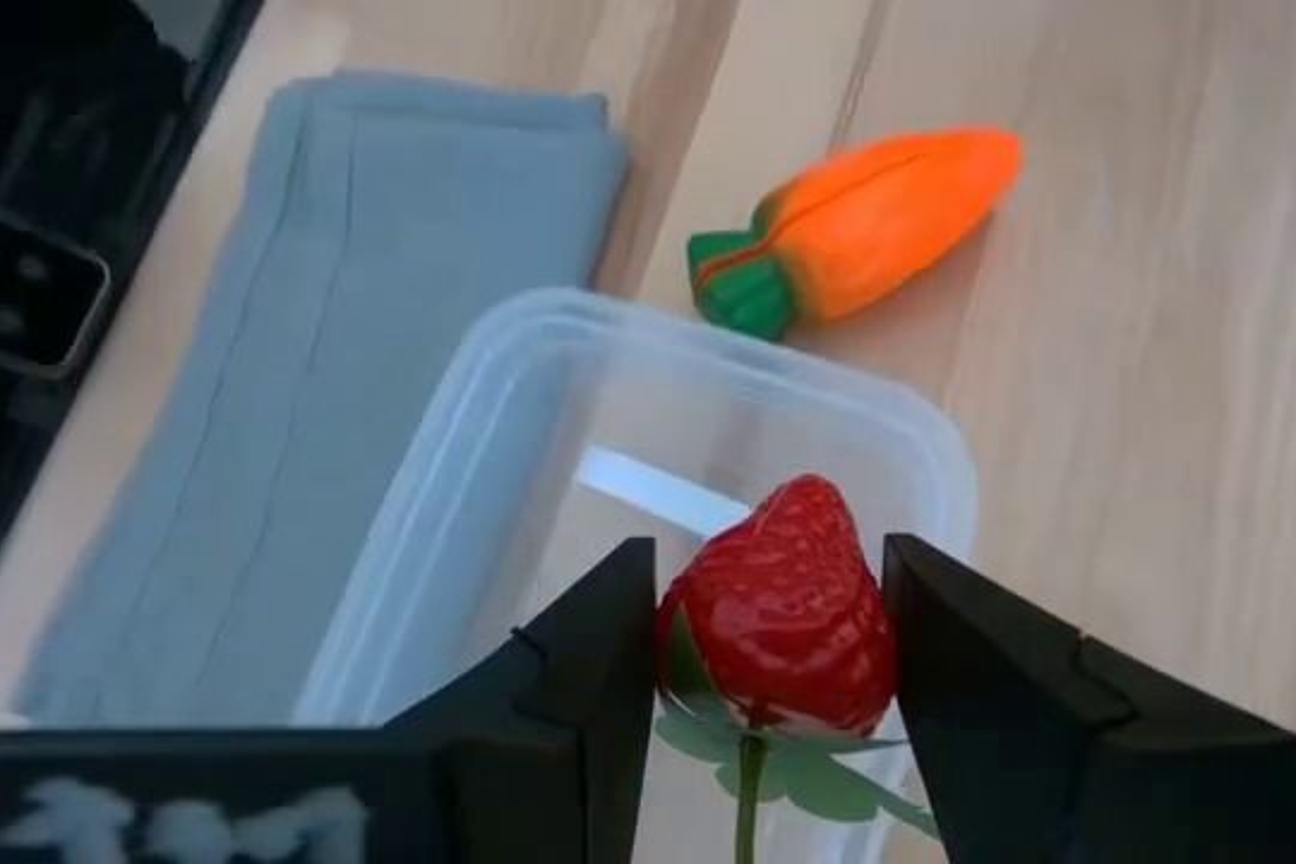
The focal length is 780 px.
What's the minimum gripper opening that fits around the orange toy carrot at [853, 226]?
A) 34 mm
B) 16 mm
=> A
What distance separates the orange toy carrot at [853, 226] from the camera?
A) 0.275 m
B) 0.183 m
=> B
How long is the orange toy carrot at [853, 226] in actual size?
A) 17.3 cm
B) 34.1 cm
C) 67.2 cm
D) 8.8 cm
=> D
